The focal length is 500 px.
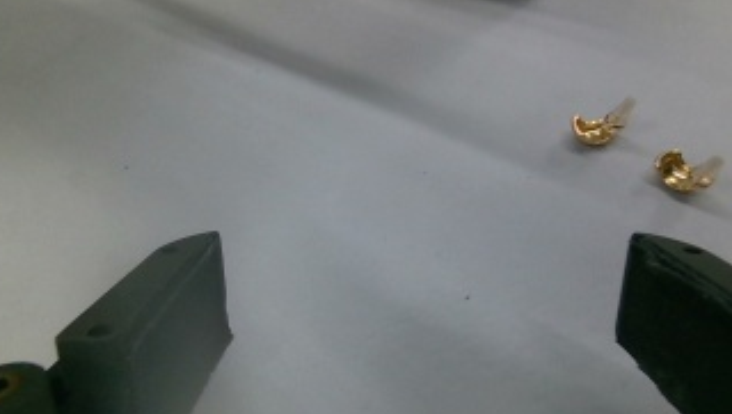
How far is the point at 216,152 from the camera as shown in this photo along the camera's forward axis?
0.18 meters

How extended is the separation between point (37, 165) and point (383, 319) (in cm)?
15.5

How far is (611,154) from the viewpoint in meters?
0.15

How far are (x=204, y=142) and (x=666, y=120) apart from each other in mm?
157

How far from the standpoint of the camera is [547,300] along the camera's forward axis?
128 millimetres

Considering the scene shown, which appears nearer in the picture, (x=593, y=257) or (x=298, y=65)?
(x=593, y=257)

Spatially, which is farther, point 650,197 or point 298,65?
point 298,65

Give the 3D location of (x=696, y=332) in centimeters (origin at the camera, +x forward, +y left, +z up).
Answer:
(7.3, -5.0, -1.9)

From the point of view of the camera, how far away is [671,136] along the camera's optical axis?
150 millimetres

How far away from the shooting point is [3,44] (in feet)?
0.84

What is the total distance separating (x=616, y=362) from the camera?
0.12 meters

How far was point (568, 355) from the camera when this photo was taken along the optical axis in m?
0.12

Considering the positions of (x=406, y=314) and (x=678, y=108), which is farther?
(x=678, y=108)

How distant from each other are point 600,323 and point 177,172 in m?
0.14

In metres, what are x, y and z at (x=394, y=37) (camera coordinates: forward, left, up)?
(0.201, -0.012, 0.067)

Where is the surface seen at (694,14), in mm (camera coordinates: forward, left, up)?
(177, -118, 69)

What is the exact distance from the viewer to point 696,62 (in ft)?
0.54

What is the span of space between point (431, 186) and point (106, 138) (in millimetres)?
132

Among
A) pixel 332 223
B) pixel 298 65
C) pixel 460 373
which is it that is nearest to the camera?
pixel 460 373

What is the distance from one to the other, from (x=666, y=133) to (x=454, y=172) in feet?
0.22

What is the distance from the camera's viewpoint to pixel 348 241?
150mm

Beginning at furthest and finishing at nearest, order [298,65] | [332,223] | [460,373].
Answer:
1. [298,65]
2. [332,223]
3. [460,373]

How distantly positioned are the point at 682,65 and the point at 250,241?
0.15m
